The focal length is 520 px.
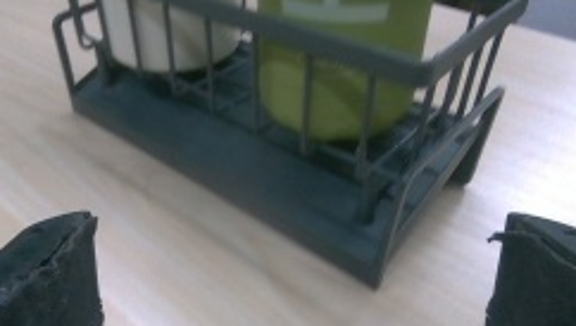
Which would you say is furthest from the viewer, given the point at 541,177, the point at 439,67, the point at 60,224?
the point at 541,177

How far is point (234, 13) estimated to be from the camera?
204mm

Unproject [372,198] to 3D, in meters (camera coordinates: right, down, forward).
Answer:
(0.036, 0.016, 0.226)

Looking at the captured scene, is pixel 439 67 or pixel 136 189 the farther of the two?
pixel 136 189

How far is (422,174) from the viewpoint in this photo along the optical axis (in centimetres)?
24.3

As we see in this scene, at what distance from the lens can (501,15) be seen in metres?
0.201

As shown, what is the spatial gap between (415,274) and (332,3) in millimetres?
123

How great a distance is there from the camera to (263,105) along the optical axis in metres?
0.238

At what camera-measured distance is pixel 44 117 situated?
1.064ft

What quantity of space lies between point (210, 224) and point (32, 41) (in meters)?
0.267

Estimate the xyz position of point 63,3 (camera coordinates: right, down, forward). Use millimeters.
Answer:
(-210, -149, 478)

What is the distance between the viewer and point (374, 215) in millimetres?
233

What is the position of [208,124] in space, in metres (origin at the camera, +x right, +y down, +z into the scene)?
(-0.044, -0.021, 0.285)

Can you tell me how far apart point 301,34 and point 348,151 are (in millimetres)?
74

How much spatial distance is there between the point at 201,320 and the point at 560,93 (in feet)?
0.967

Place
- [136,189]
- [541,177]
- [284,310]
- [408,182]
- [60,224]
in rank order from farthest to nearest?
[541,177], [136,189], [284,310], [408,182], [60,224]

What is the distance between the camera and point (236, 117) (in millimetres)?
281

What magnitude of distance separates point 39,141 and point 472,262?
9.85 inches

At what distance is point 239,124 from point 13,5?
32.7 centimetres

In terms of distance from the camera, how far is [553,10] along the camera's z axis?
232.8cm

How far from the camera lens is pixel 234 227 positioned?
0.825 feet

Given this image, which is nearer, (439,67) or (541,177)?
(439,67)

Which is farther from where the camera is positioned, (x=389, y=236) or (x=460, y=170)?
(x=460, y=170)
